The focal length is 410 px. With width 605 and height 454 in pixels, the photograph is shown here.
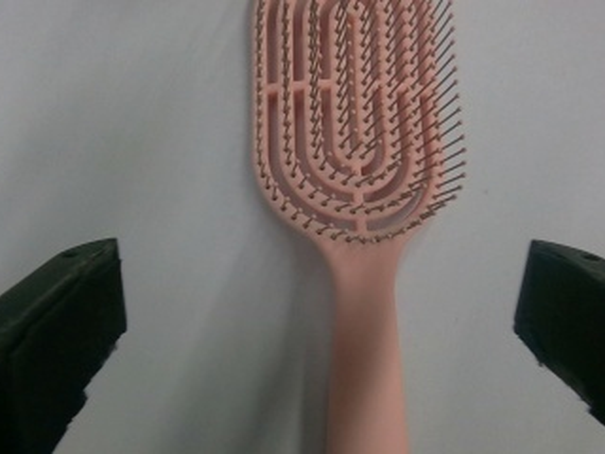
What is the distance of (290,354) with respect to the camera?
0.154 meters

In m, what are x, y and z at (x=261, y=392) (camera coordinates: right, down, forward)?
(-0.015, 0.061, 0.151)

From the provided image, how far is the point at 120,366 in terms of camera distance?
147mm

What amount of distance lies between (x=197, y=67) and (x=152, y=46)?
20 millimetres

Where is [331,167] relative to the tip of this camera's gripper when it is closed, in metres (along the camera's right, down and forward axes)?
(0.006, -0.029, 0.035)

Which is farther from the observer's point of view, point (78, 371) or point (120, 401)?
point (120, 401)

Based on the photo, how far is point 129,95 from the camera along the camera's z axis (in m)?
0.158

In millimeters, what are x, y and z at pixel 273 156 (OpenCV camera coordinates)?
(-11, -26, 151)

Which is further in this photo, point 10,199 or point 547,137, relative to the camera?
point 547,137

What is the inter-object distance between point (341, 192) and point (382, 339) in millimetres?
51

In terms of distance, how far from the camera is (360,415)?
129 mm

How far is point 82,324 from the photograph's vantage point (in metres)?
0.071

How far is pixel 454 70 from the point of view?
17.1 cm

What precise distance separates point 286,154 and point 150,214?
0.057 metres

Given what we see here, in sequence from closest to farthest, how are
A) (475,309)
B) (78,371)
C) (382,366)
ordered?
(78,371)
(382,366)
(475,309)

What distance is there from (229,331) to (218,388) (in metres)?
0.021

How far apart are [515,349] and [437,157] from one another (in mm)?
80

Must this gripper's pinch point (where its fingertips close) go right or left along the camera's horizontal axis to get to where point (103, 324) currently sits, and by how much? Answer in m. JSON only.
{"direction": "left", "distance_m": 0.043}

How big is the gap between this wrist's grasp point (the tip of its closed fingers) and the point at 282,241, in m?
0.046

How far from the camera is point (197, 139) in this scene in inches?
6.26

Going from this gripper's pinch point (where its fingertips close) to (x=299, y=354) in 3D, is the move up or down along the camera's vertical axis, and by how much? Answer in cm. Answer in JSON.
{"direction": "down", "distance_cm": 4.0}

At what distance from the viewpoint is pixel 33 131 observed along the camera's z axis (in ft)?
0.503

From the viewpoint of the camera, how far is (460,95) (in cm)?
17.1

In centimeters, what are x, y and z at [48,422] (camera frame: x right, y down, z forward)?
(-4.0, 3.1, 6.2)

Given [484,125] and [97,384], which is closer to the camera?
[97,384]

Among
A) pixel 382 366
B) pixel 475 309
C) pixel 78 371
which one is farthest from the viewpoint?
pixel 475 309

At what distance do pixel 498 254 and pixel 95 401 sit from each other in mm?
163
